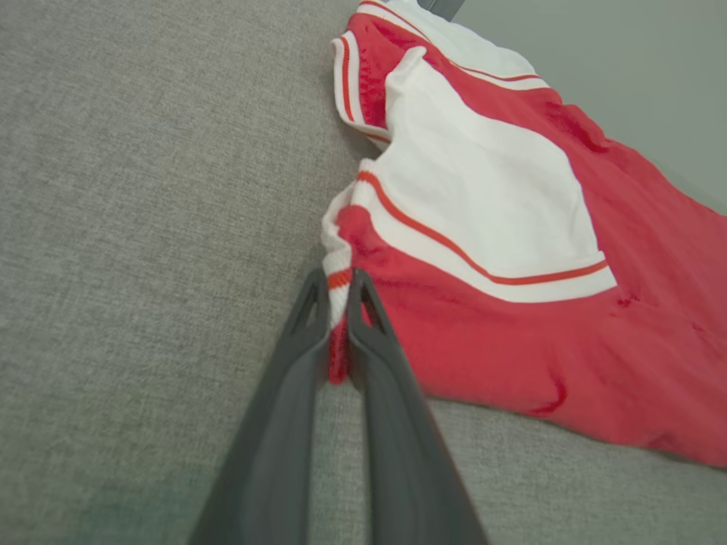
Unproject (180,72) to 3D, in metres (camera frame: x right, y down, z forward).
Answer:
(-0.076, -0.085, 0.143)

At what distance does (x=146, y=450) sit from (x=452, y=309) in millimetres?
110

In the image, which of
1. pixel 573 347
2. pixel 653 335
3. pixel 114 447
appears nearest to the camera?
pixel 114 447

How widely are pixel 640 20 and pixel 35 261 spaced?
2.565 feet

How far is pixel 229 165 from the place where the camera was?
13.5 centimetres

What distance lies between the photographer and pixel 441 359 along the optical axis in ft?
0.445

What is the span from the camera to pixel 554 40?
0.586m

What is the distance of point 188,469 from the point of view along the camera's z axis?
0.094 m

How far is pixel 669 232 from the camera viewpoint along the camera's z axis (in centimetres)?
28.7

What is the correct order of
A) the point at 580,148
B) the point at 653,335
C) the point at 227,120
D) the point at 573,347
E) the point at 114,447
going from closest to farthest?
the point at 114,447
the point at 227,120
the point at 573,347
the point at 653,335
the point at 580,148

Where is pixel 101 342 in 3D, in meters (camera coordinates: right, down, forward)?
(-0.072, 0.019, 0.095)

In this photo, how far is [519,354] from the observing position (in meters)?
0.153

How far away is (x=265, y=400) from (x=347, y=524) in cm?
6.9

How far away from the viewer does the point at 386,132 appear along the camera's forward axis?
169 millimetres

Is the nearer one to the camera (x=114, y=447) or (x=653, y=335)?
(x=114, y=447)

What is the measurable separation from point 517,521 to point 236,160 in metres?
0.167

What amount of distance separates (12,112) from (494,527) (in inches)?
8.44

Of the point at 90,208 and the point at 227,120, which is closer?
the point at 90,208

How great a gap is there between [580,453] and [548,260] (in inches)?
3.24

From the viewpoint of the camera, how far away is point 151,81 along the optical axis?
0.443 feet

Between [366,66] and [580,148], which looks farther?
[580,148]

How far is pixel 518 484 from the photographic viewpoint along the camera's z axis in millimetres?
139

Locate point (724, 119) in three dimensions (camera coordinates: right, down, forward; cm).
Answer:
(66.1, -27.9, 69.0)
